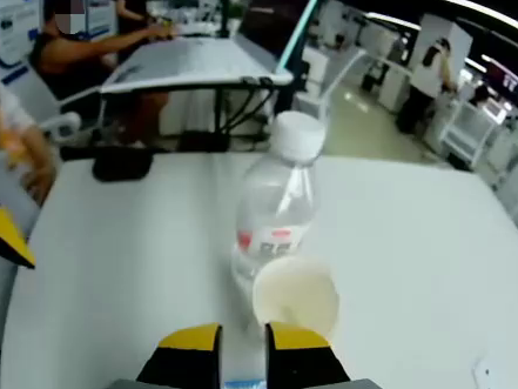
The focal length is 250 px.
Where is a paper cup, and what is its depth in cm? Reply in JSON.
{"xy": [293, 288], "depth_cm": 18.2}
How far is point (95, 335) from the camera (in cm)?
19.2
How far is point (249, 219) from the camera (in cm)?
17.8
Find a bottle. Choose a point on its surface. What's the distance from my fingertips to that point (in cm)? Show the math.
Where the fingertips would meet: at (257, 313), depth ≈ 12.8 cm
Bottle: at (277, 200), depth ≈ 16.1 cm
Forward = object depth − fingertip depth = 16.1 − 12.8 = 3.3 cm
Right of the fingertips ≈ 1.6 cm
Down from the fingertips ≈ -6.3 cm
Total distance = √(forward² + right² + down²) = √(3.3² + 1.6² + (-6.3)²) = 7.3 cm
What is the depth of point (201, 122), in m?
1.805
